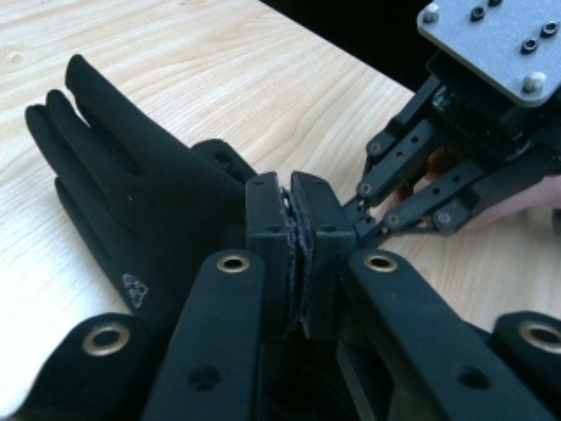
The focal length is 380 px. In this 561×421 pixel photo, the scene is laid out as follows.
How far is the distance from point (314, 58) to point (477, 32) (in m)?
0.231

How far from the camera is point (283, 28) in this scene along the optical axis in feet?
1.212

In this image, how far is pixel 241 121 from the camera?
0.897 feet

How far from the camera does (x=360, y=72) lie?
0.362 m

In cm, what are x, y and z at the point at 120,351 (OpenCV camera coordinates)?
(-2.4, 2.1, 5.6)

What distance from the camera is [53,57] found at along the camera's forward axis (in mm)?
259

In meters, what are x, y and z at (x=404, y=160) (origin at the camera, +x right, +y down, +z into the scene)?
(0.061, -0.025, 0.192)

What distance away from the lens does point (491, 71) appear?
13.7 centimetres

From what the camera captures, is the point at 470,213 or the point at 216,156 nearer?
the point at 470,213

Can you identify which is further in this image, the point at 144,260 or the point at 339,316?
the point at 144,260

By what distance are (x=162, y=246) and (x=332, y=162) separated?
152 mm

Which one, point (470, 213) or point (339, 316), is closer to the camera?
point (339, 316)

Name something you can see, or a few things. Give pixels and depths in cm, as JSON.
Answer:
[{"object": "black glove", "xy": [121, 202], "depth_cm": 16.6}]

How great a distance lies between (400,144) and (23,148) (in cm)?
20.9

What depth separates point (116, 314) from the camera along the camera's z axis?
64mm

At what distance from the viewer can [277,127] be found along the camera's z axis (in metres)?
0.282

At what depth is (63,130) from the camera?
18.0 cm

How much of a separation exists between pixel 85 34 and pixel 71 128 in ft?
0.496
